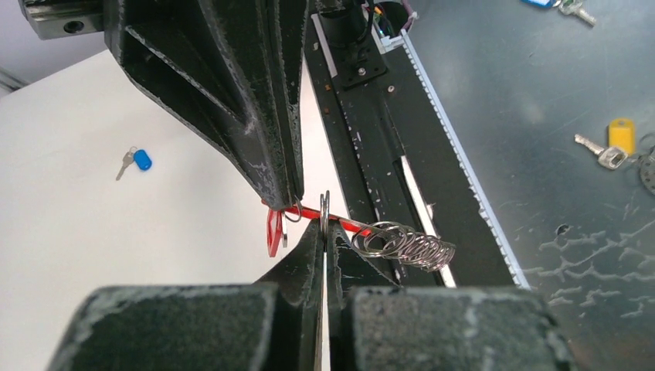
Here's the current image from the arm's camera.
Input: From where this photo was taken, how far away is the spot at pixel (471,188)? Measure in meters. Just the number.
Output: 0.395
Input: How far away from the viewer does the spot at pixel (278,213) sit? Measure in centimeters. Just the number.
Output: 14.1
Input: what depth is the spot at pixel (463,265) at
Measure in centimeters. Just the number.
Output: 36.7
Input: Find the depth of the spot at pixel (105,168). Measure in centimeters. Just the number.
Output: 58.1
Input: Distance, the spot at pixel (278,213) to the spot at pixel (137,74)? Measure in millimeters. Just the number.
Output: 75
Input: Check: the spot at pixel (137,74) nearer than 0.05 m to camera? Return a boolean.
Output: false
